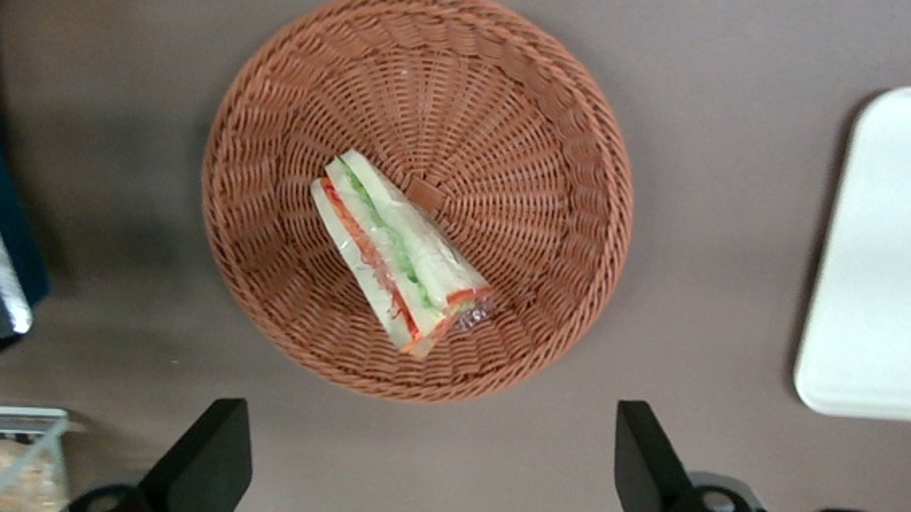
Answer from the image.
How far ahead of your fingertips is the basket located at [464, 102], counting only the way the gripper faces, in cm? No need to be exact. 30 centimeters
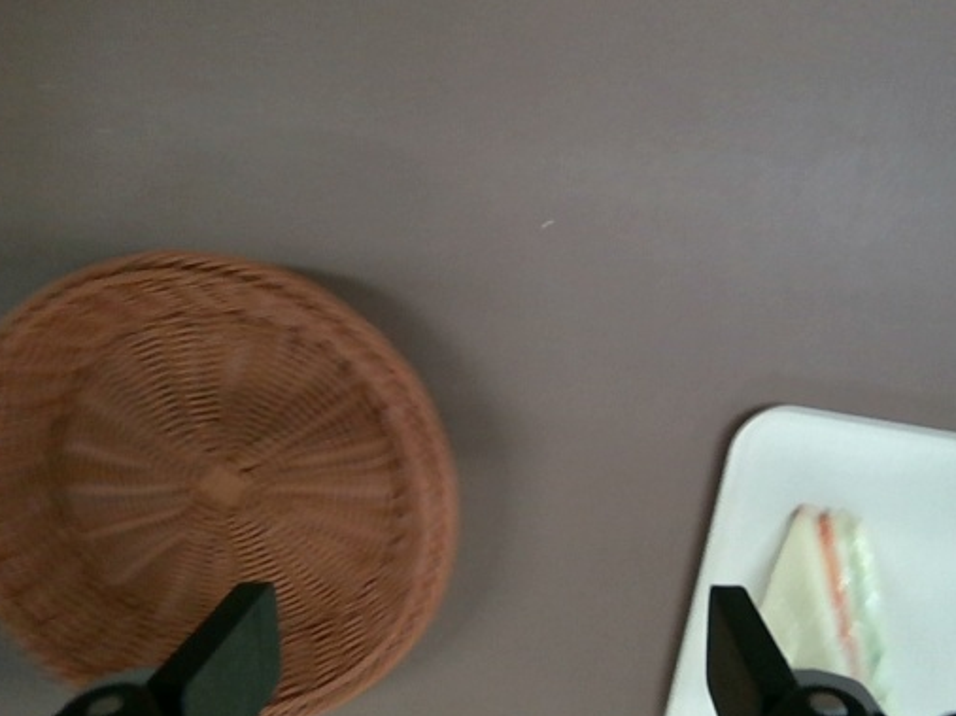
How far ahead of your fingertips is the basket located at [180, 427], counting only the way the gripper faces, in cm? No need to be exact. 29 centimeters
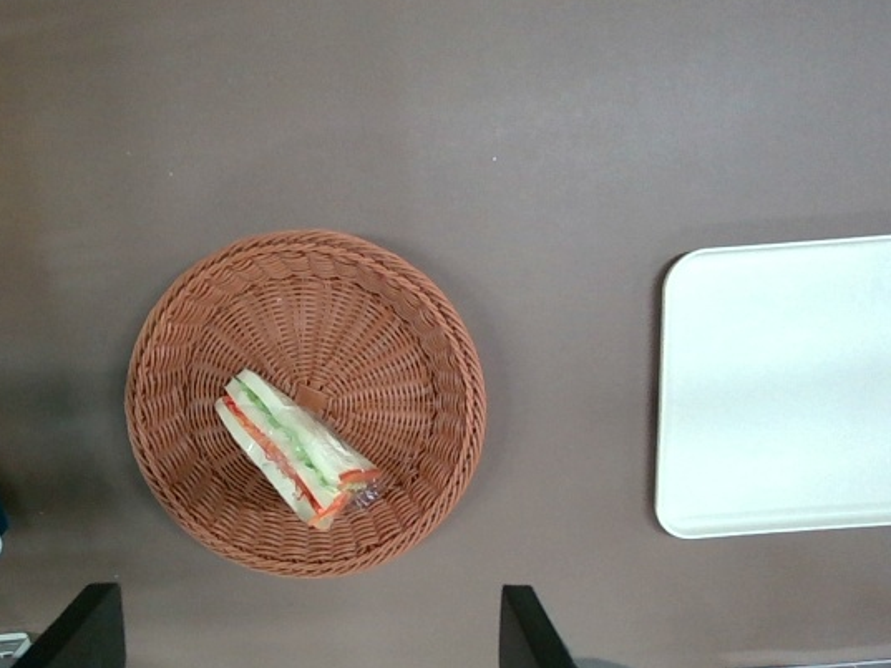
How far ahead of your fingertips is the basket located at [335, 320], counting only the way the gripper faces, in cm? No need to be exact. 40 centimeters
